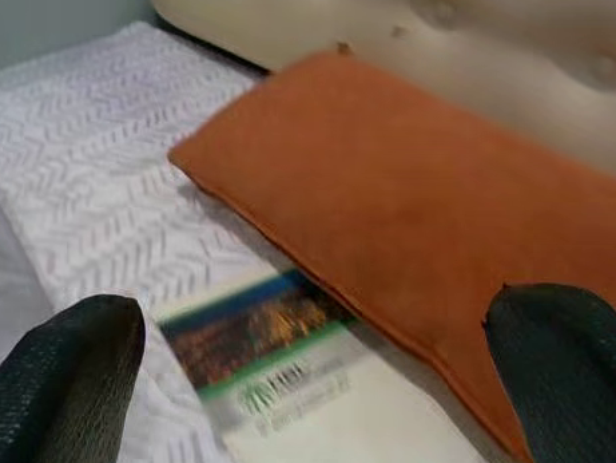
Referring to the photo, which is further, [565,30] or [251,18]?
[251,18]

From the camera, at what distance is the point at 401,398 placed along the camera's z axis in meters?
0.42

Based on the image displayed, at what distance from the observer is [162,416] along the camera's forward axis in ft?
1.31

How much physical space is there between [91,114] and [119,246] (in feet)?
1.00

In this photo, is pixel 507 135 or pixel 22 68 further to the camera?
pixel 22 68

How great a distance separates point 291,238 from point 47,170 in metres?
0.38

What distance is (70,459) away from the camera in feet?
0.21

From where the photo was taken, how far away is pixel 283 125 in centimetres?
52.7

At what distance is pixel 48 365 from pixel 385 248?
1.187 feet

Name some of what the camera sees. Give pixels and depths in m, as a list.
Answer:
- book [317, 400]: 0.413 m

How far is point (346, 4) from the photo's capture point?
637 millimetres

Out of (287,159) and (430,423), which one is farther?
(287,159)

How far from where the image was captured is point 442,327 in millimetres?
377

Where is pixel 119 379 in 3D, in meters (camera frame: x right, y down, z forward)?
(-0.032, 0.025, 0.088)

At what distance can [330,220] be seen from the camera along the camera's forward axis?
1.472 ft

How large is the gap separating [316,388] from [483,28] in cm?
36.2

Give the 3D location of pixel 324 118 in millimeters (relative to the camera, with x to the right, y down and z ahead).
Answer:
(15, -106, 519)

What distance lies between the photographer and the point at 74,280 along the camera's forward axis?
518 mm
